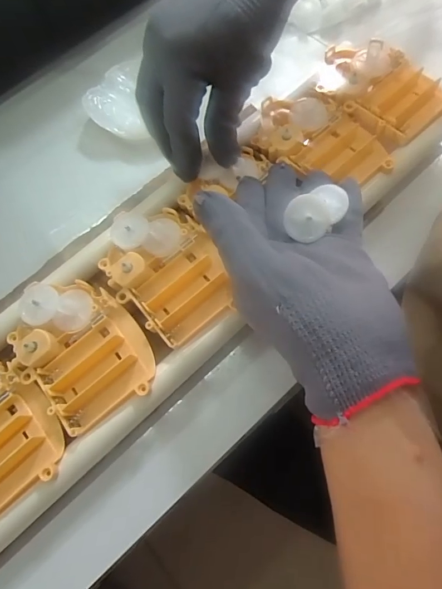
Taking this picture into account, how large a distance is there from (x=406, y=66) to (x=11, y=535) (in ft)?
1.398

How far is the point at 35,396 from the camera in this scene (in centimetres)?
25.0

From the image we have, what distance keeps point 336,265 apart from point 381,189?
0.122 m

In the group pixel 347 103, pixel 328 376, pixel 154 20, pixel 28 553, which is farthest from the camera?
pixel 347 103

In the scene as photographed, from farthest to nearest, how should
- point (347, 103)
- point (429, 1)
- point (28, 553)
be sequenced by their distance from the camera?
point (429, 1), point (347, 103), point (28, 553)

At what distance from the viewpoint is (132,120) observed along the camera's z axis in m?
0.338

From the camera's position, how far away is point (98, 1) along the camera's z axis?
0.385 meters

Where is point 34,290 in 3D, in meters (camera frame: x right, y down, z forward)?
(-0.124, -0.003, 0.261)

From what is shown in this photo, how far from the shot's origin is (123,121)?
0.337m

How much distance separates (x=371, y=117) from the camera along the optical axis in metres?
0.294

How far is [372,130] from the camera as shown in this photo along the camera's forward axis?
0.962 ft

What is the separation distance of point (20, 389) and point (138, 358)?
7.6 centimetres

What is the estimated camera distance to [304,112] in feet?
0.950

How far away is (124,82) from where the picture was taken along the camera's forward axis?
1.175ft

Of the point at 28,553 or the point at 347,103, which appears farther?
the point at 347,103

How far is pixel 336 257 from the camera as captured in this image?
0.680 ft

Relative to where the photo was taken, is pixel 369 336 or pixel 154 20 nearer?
pixel 369 336

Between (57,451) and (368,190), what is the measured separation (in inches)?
10.67

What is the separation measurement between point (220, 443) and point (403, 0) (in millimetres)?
438

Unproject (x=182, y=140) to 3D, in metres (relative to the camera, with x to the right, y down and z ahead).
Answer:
(-0.025, -0.100, 0.257)

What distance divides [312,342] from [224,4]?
0.628ft

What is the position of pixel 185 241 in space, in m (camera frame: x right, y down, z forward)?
(-0.024, -0.036, 0.268)

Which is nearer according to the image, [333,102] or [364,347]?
[364,347]
